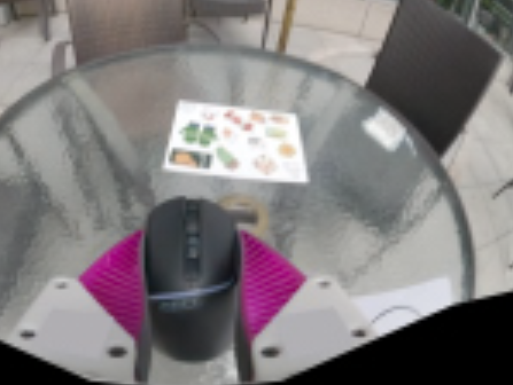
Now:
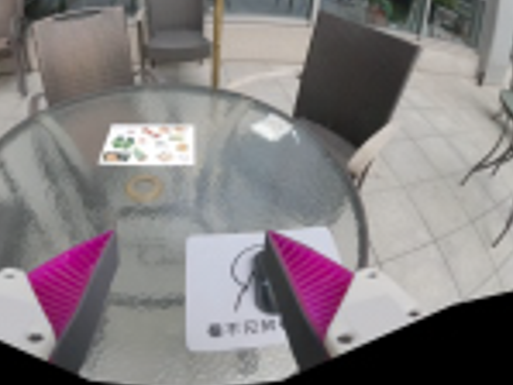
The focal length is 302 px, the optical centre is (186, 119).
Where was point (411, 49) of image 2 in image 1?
[495, 54]
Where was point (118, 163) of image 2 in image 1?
[193, 168]
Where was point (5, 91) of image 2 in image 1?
[25, 34]
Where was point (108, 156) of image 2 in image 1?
[177, 156]
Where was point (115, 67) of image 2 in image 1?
[162, 15]
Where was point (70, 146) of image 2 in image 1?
[116, 131]
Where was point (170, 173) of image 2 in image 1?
[276, 193]
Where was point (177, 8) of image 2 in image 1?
out of view
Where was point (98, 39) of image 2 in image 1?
out of view
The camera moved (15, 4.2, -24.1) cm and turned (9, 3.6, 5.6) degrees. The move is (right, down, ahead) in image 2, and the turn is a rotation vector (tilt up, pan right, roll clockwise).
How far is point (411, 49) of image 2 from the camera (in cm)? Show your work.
Same point in image 1: (495, 54)
Lens distortion: too large to triangulate
Estimated depth ≈ 92.3 cm
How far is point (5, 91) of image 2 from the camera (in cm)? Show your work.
Same point in image 1: (25, 34)
Lens distortion: too large to triangulate
Estimated depth ≈ 264.4 cm
